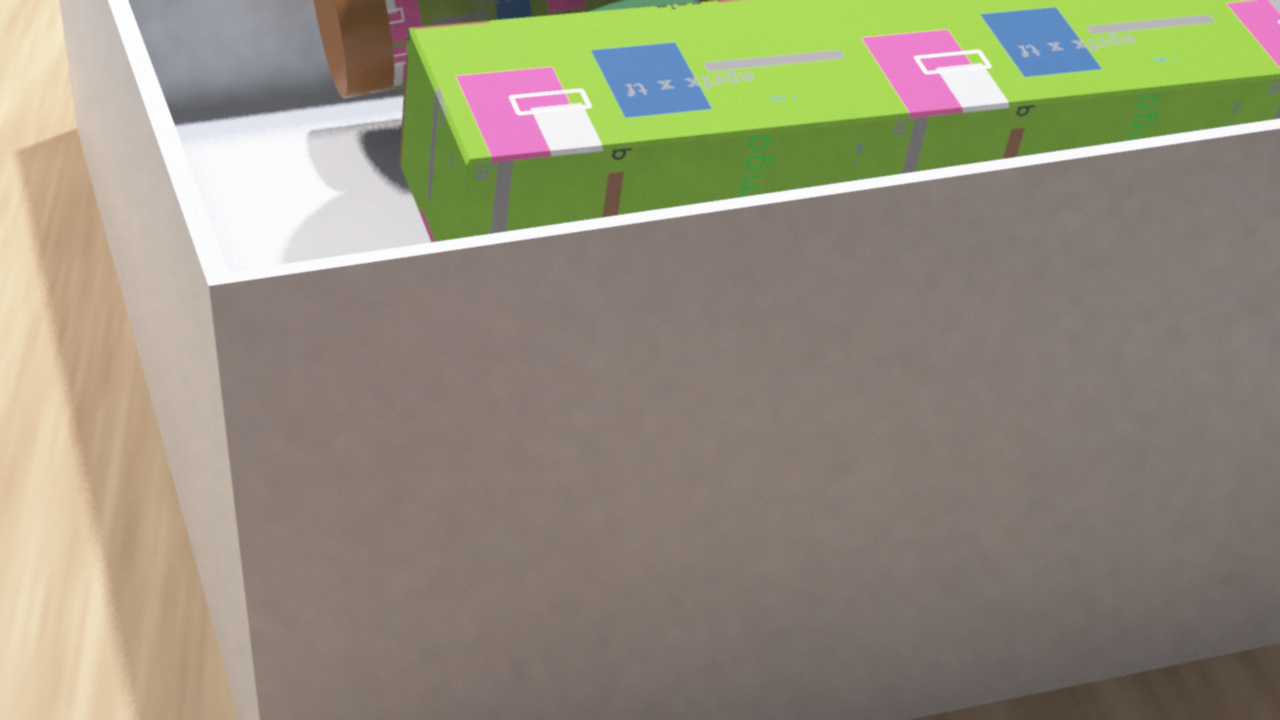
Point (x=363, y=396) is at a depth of 43 cm.
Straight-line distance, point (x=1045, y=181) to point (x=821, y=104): 5 cm.
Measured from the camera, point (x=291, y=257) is 71 cm away.
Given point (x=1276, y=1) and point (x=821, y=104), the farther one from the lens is point (x=1276, y=1).
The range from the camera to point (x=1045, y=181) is 46 cm.
